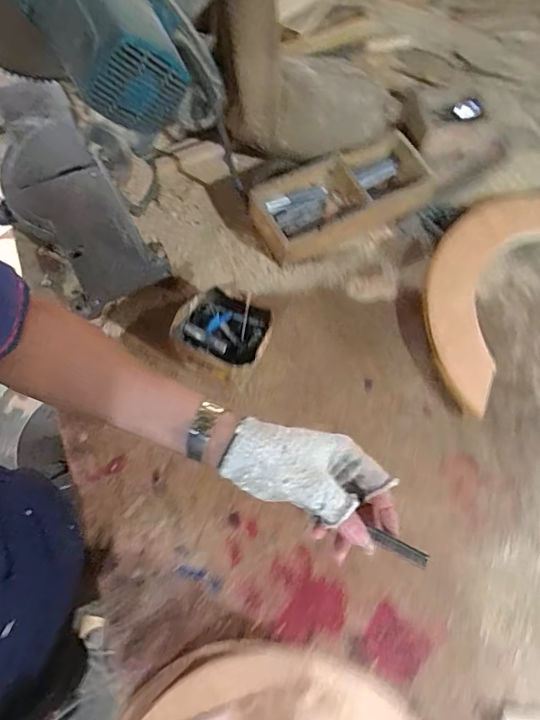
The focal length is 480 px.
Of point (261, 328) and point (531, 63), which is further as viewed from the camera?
point (531, 63)

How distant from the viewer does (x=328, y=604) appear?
1.966 feet

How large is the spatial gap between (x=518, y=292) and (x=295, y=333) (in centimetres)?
36.0

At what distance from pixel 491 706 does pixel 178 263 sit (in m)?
0.72

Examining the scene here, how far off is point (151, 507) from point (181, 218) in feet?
1.50

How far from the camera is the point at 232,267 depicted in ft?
2.48

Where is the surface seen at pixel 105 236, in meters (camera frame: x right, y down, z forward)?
(-0.245, -0.184, 0.711)

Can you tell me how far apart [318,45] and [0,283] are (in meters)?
0.67

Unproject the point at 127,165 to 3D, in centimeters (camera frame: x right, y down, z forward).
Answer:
(-22.3, -30.5, 74.7)

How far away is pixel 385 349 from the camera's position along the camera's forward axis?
72.4 centimetres

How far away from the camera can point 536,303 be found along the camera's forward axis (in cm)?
75.0

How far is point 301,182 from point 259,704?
2.283 ft

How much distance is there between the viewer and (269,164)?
2.587 ft

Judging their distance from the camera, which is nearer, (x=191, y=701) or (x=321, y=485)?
(x=321, y=485)

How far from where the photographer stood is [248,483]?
39.3 centimetres

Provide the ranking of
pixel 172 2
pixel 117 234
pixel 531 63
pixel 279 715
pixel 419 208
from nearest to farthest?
pixel 279 715 → pixel 172 2 → pixel 117 234 → pixel 419 208 → pixel 531 63

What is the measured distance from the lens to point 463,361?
695 mm

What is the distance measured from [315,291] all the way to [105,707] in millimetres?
1093

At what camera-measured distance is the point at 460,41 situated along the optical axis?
2.830 ft

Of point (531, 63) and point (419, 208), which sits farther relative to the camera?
point (531, 63)

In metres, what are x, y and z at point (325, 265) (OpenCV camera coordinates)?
(0.089, -0.153, 0.770)

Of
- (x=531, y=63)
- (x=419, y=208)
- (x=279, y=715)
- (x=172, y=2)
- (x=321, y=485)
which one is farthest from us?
(x=531, y=63)

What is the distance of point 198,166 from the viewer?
81.2cm
